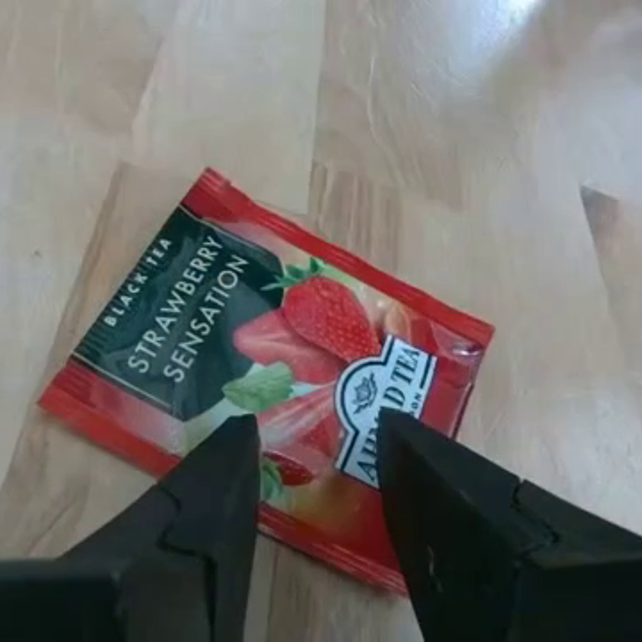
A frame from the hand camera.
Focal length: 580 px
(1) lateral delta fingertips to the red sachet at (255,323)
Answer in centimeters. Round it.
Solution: Just about 1 cm to the left.
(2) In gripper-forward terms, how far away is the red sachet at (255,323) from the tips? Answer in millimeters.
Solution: It's 17 mm.
